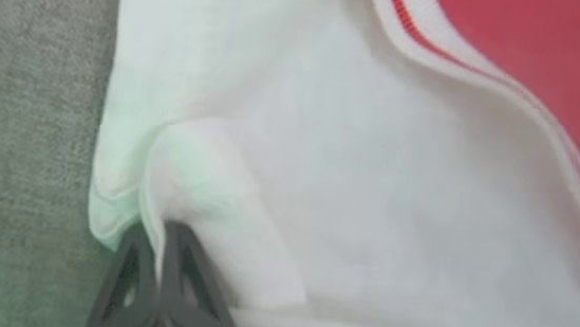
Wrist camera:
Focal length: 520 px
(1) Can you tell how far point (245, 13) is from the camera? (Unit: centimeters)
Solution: About 10.5 centimeters
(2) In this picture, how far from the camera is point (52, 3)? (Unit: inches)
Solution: About 3.6 inches
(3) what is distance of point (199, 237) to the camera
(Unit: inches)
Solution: About 3.6 inches
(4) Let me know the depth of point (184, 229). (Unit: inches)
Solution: About 3.6 inches
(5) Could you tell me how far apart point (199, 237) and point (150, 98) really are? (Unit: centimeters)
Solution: About 2.8 centimeters
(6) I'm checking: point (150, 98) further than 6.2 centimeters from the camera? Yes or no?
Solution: Yes
